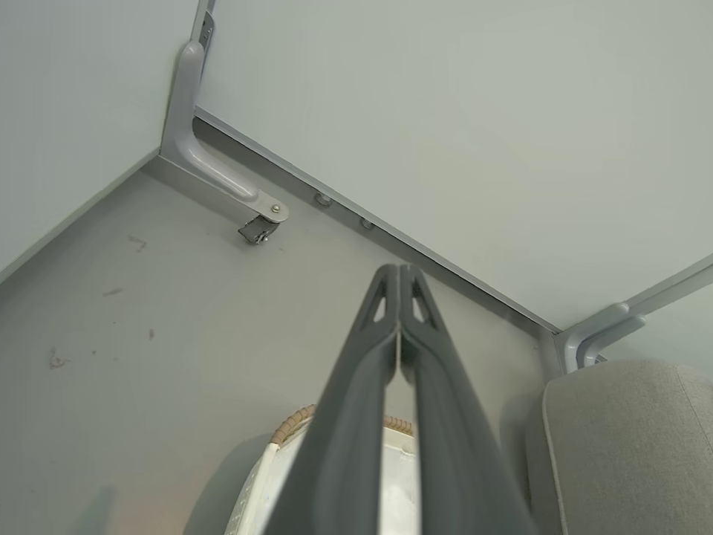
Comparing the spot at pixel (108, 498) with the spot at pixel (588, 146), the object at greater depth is the spot at pixel (588, 146).
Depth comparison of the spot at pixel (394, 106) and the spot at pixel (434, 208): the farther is the spot at pixel (434, 208).
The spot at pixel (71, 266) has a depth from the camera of 490 millimetres.
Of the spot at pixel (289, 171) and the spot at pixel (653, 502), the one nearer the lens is the spot at pixel (653, 502).
